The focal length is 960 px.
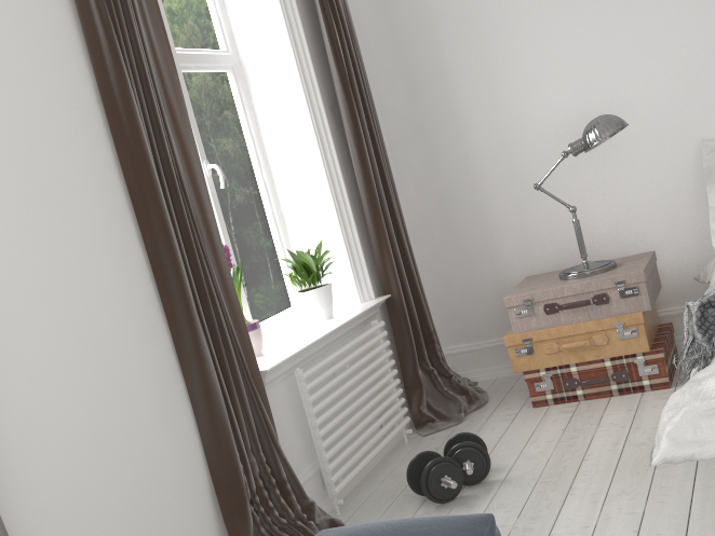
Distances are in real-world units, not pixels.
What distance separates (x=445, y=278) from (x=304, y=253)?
1227 millimetres

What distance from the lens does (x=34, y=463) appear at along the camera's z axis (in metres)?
2.49

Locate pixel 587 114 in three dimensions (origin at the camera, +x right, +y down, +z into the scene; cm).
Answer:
(116, -77, 488)

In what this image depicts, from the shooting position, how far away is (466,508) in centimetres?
348

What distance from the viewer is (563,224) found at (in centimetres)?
503

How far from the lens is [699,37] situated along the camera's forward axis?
4623 mm

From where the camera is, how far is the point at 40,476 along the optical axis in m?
2.50

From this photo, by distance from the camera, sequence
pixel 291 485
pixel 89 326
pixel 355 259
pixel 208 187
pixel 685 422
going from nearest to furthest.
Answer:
pixel 685 422, pixel 89 326, pixel 291 485, pixel 208 187, pixel 355 259

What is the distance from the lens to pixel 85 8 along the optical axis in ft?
9.92

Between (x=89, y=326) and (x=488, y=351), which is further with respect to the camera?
(x=488, y=351)

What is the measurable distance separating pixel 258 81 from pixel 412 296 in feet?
4.28

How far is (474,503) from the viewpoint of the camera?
351 centimetres

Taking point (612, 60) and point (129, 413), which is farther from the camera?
point (612, 60)

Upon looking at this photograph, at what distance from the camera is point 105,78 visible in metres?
3.04

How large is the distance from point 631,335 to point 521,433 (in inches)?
26.1

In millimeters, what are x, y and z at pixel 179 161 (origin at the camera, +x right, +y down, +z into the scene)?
(-608, -365, 3291)

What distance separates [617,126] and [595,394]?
1.22 m

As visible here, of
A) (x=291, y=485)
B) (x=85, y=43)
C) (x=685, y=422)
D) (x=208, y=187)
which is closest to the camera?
(x=685, y=422)

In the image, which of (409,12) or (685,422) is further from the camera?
(409,12)

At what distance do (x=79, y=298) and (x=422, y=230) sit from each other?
2.81 m

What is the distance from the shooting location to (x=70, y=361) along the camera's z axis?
106 inches

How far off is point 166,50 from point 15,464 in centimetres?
154

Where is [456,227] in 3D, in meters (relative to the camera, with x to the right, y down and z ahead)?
(0.54, -0.22, 5.25)
